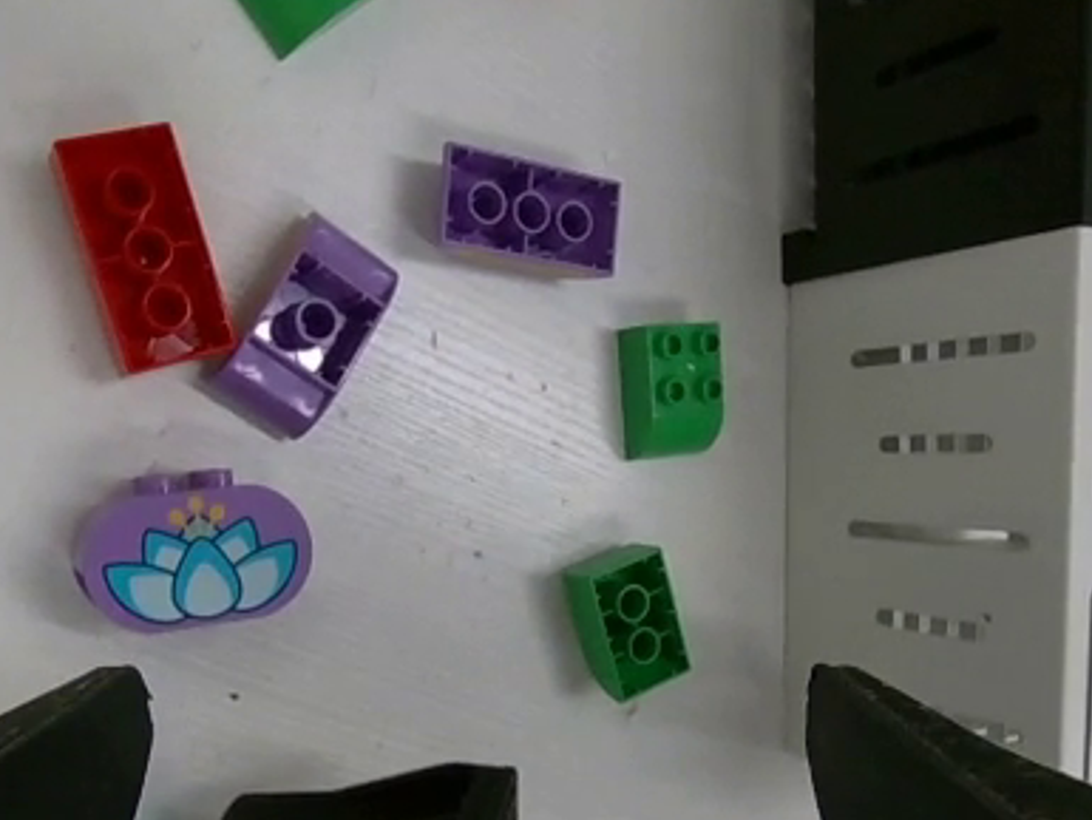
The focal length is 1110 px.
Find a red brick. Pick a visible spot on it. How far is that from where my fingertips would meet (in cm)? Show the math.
Where the fingertips would meet: at (469, 690), depth ≈ 14.9 cm
Red brick: at (137, 242), depth ≈ 30.5 cm
Ahead = object depth − fingertip depth = 30.5 − 14.9 = 15.6 cm
Right of the fingertips ≈ -9.8 cm
Down from the fingertips ≈ -10.6 cm
Total distance = √(ahead² + right² + down²) = √(15.6² + (-9.8)² + (-10.6)²) = 21.3 cm
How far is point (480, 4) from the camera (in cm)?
36.5
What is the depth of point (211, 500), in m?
0.307
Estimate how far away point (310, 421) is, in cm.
33.1
